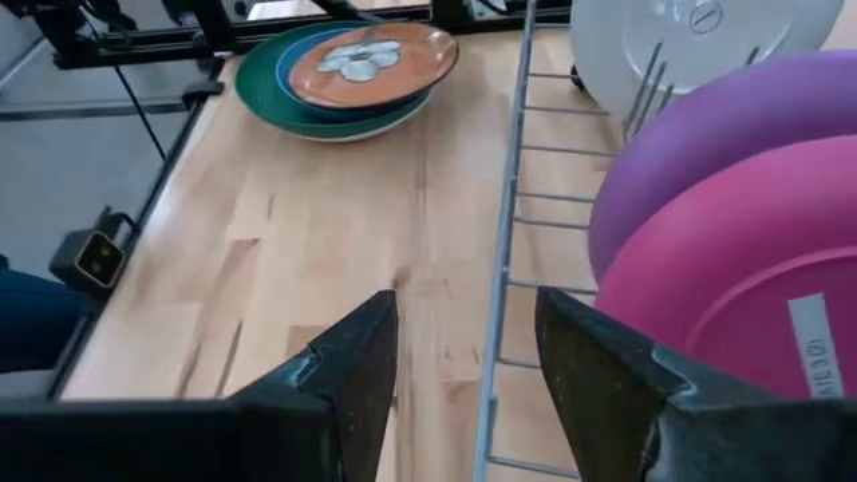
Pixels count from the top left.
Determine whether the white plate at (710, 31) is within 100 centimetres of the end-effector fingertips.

yes

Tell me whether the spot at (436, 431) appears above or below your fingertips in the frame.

below

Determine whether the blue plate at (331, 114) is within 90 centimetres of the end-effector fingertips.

yes

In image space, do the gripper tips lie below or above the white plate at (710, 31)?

below

